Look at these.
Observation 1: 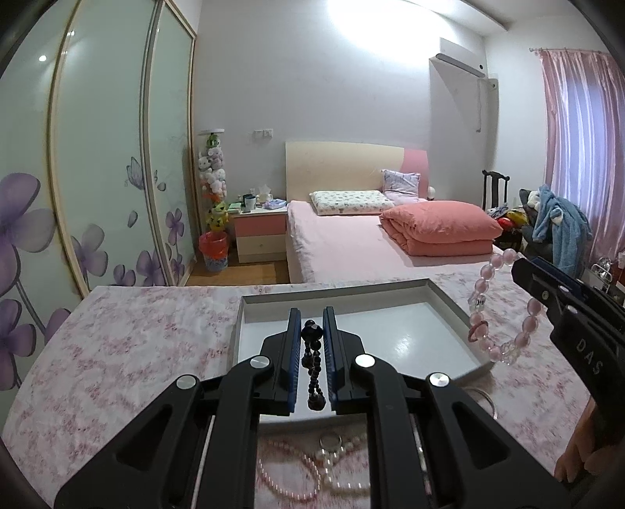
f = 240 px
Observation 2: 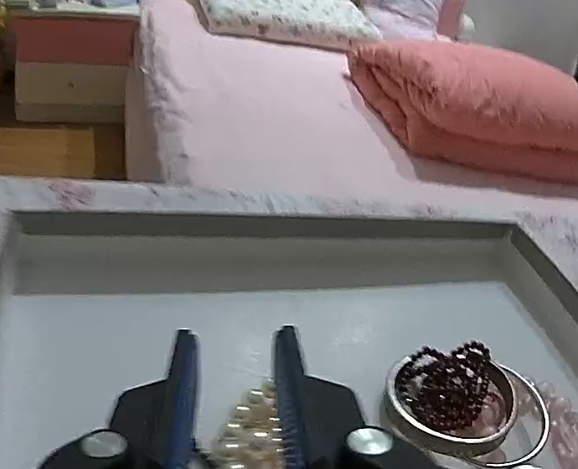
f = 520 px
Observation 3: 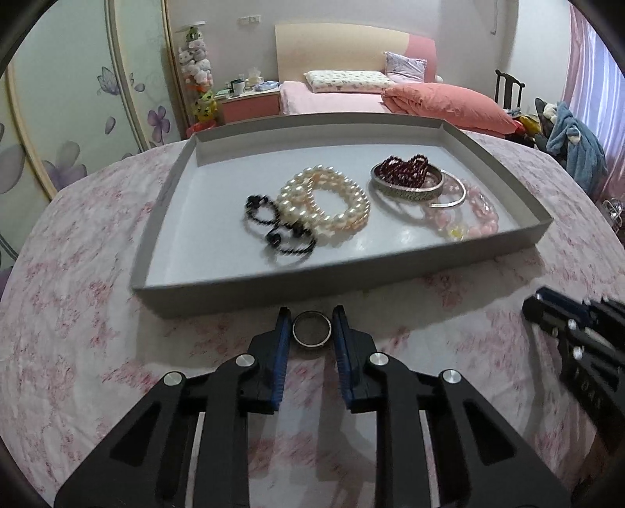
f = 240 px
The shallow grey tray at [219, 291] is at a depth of 0.11m.
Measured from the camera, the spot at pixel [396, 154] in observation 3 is 0.25m away.
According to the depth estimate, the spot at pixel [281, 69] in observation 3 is 1.54m from the camera.
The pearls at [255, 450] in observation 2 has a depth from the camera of 0.19m.
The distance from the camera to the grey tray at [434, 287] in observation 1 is 0.39m.
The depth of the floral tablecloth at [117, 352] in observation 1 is 0.25m.
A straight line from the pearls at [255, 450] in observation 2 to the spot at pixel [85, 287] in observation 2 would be 0.12m long.
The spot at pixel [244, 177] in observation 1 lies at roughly 2.11m from the camera.
